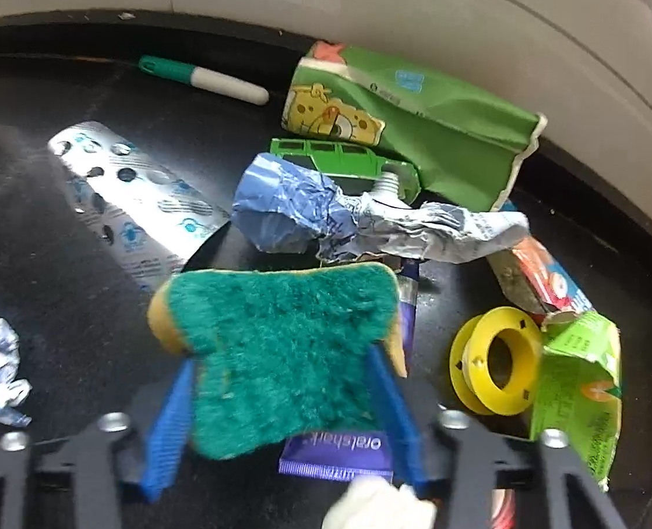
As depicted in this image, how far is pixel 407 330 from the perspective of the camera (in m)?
0.161

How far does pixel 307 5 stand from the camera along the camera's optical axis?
0.554 ft

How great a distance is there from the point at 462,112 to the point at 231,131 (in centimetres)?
12.9

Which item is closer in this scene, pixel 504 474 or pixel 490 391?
pixel 504 474

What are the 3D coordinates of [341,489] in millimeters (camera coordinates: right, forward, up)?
(10, 137, -100)

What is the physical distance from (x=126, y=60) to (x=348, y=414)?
0.884ft

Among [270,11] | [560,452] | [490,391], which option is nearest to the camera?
[560,452]

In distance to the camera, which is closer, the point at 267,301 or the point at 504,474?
the point at 504,474

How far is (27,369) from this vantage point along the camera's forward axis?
0.403 feet

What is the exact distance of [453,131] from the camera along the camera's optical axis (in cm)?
15.9

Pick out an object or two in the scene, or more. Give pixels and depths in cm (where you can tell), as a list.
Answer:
- purple sachet (334, 455): 13.6 cm
- silver blister pack (131, 197): 14.0 cm
- green-capped marker (207, 77): 19.5 cm
- squeezed tube (370, 220): 13.4 cm
- yellow tape spool (492, 359)
- green toy car (334, 156): 16.6 cm

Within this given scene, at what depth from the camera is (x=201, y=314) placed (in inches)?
4.44

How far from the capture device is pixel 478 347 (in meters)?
0.150

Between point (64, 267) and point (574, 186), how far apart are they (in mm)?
321

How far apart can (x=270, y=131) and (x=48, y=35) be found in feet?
0.743

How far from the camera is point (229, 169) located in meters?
0.185

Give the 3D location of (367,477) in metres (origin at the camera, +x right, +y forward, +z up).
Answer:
(0.020, 0.130, -0.088)

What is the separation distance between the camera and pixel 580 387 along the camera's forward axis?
11.4cm
